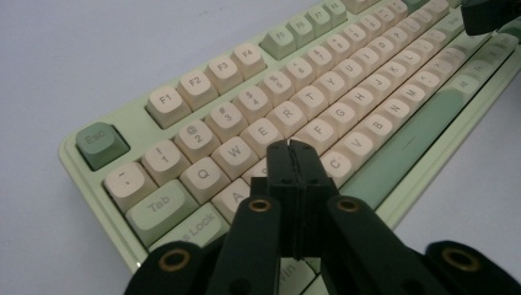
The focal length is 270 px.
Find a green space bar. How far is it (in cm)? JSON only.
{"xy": [374, 181], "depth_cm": 13.2}
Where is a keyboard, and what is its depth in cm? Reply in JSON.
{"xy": [366, 80], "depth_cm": 16.9}
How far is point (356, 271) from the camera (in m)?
0.052
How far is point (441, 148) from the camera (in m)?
0.150
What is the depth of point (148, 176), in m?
0.125
